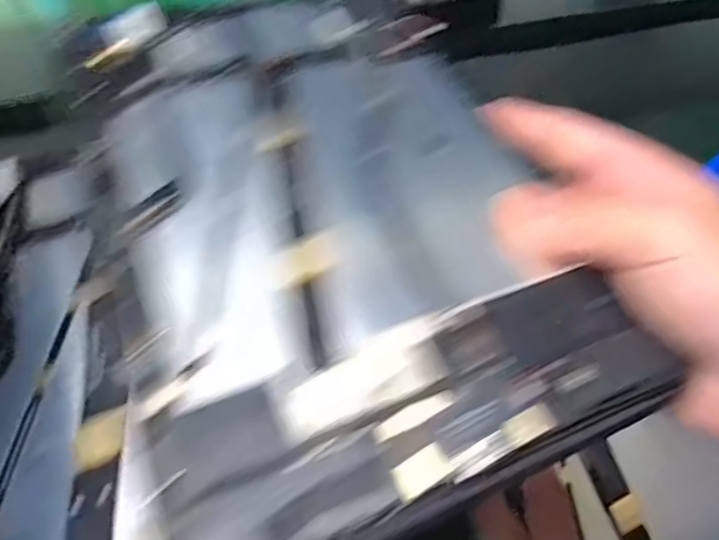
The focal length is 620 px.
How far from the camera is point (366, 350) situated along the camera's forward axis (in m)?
0.180

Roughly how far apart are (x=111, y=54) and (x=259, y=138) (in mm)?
85

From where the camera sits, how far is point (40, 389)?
0.234m

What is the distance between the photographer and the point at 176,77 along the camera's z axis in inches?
10.07

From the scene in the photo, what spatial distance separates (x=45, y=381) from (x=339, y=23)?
0.633 ft

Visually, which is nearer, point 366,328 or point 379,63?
point 366,328

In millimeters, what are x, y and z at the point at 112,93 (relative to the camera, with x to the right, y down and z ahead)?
(-95, -70, 251)

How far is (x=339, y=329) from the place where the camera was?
0.184m

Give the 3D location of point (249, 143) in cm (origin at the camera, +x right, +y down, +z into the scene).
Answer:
(-3.9, -4.7, 23.0)

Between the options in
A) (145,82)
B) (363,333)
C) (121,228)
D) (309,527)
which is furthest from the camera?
(145,82)

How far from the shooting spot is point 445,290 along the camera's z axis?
0.632ft

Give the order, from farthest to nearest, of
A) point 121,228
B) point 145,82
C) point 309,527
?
point 145,82, point 121,228, point 309,527

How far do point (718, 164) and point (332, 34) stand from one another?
35.6cm

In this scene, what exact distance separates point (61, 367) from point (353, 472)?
134 mm

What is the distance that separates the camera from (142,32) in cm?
27.2

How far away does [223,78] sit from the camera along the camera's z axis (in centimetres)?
25.5

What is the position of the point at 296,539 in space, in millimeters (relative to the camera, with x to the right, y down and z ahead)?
(-13, 60, 146)

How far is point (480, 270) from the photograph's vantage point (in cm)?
19.5

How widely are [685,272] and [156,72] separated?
8.35 inches

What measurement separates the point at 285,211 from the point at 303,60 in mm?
94

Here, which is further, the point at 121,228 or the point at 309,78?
the point at 309,78

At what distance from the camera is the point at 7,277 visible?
0.869 feet

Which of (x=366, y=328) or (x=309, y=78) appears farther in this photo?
(x=309, y=78)
